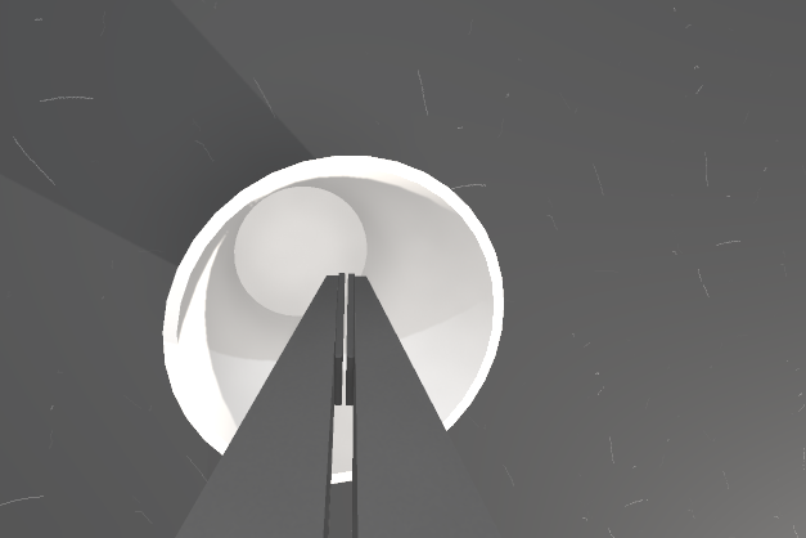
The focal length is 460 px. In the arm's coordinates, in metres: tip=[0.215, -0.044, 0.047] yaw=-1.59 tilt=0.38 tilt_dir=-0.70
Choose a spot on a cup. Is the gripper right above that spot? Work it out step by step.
Cup: pixel (291, 259)
Going straight down, the gripper lands at: (310, 243)
Gap right in the picture ≈ -0.008 m
Gap up in the picture ≈ -0.007 m
Picture right, in the arm's axes = (cos(yaw), sin(yaw)) = (cos(-1.59), sin(-1.59)) = (-0.019, -1.000)
Picture up, in the arm's axes = (-sin(yaw), cos(yaw)) = (1.000, -0.019)
Move = gap right × picture right + gap up × picture up = -0.008 × (-0.019, -1.000) + (-0.007) × (1.000, -0.019) = (-0.007, 0.008) m
Goal = tip + move = (0.215, -0.044) + (-0.007, 0.008) = (0.208, -0.036) m
Length of the move = √((-0.007)² + 0.008²) = 0.011 m
Lined up (within 0.02 m)? 0.011 < 0.02, so yes
